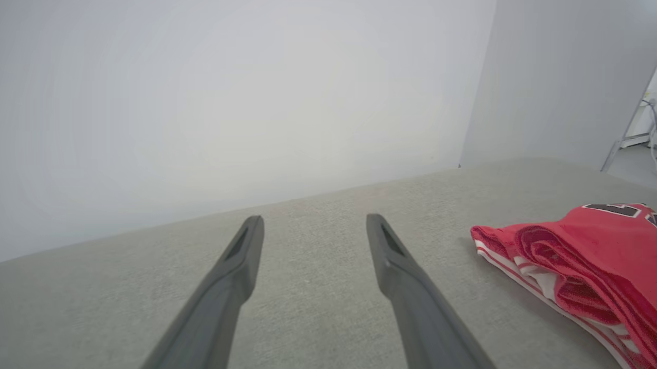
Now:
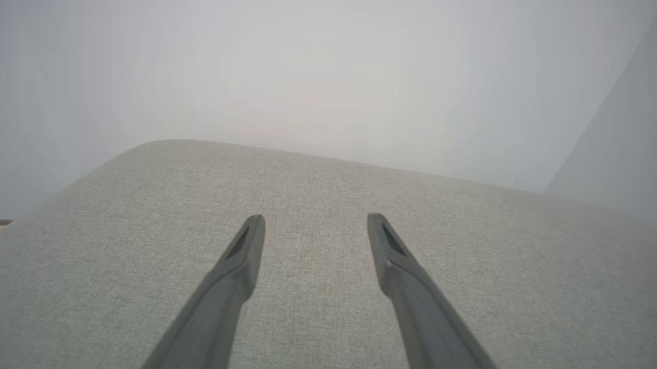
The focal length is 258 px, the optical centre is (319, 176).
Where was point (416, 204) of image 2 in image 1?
[324, 271]
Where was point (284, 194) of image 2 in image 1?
[109, 345]
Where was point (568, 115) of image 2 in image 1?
[462, 80]
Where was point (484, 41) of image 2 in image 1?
[353, 24]
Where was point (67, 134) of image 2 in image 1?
out of view
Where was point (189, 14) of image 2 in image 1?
out of view
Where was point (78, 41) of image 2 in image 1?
out of view
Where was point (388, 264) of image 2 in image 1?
on the gripper
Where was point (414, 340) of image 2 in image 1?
on the gripper
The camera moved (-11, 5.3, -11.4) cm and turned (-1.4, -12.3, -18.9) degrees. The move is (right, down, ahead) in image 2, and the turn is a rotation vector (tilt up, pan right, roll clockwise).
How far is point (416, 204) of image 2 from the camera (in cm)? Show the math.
In image 1: (324, 271)
Lens distortion: small
With the camera's turn undone = (324, 271) rotated by (1.4, 12.3, 18.9) degrees = (348, 271)
Shift in x = 348 − 416 = -68 px
Pixels from centre = 348 − 319 = 29 px
Depth = (focal length × move right − pixels from centre × move ahead) / shift = (258 × (-11) − 29 × (-11.4)) / (-68) = (-2838 − (-330.6)) / (-68) = -2507.4 / (-68) = 36.9 cm
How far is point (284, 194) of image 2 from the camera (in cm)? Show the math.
In image 1: (109, 345)
Lens distortion: too large to triangulate
Depth ≈ 35.0 cm
